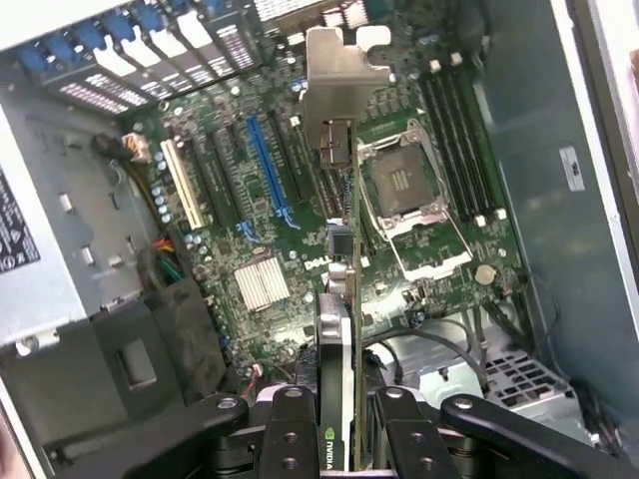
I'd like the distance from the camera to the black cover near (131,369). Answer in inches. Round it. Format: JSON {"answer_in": 10}
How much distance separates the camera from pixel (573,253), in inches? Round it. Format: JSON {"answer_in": 12}
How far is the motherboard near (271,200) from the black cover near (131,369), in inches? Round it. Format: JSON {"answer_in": 8}
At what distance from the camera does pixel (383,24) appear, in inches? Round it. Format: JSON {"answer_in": 14}
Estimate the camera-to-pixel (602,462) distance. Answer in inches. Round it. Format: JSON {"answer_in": 3}
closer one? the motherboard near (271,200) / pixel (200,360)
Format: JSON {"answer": "pixel (200,360)"}
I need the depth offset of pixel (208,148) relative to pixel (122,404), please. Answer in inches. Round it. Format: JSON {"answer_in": 5}
